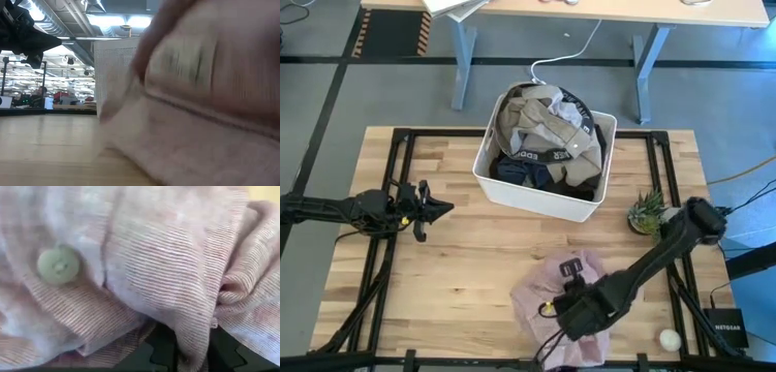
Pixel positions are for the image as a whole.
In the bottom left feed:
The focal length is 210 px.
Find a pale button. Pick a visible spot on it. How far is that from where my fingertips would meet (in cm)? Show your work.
Where the fingertips would meet: at (185, 330), depth ≈ 10.9 cm
Pale button: at (59, 263), depth ≈ 8.6 cm
Forward = object depth - fingertip depth = 8.6 - 10.9 = -2.3 cm
Right of the fingertips ≈ -5.5 cm
Down from the fingertips ≈ -3.1 cm
Straight-line distance = √(forward² + right² + down²) = √((-2.3)² + (-5.5)² + (-3.1)²) = 6.7 cm
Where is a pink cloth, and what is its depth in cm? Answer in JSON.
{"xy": [154, 256], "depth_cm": 8.2}
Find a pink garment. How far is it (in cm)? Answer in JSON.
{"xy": [192, 340], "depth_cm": 8.0}
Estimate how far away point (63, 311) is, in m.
0.088
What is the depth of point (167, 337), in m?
0.079
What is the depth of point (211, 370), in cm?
8.0
